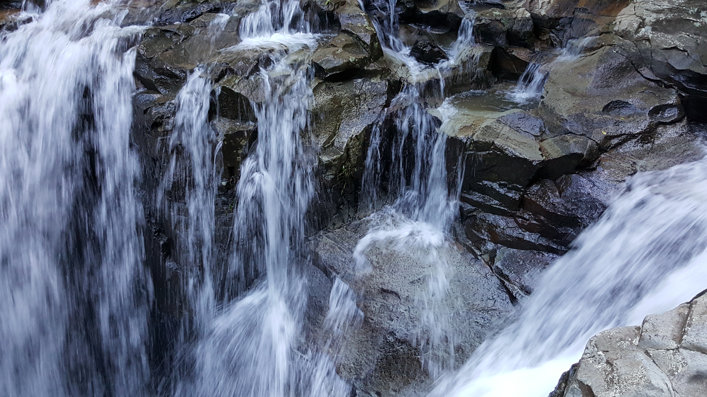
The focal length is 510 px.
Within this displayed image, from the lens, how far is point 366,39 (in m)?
5.02

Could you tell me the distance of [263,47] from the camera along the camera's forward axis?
5015mm

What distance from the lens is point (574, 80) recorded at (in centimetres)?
471

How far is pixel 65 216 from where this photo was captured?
17.2 feet

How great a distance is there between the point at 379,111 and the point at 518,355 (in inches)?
93.2

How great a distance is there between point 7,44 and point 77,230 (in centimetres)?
230

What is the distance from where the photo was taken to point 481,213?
4.33 meters

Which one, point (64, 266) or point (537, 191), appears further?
point (64, 266)

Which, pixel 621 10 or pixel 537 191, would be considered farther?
pixel 621 10

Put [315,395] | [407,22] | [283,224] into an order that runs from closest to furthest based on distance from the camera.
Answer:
[315,395], [283,224], [407,22]

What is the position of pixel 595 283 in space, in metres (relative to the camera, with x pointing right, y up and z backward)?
(1.75, -0.61, -3.67)

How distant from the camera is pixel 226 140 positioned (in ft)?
14.6

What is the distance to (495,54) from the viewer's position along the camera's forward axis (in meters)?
5.43

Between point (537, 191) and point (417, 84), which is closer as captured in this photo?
point (537, 191)

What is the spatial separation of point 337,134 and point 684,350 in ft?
10.1

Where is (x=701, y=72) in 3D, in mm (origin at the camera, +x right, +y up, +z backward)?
(3020, 1093, -4392)

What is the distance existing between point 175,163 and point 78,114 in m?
1.48

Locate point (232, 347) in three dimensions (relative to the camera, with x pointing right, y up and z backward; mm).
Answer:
(-1053, -1297, -4420)

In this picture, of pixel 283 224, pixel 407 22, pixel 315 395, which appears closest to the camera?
pixel 315 395

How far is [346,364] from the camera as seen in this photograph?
3.82 meters

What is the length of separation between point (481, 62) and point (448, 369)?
322 cm

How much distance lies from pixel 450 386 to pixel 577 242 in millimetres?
1478

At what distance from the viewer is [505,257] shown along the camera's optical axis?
4084mm
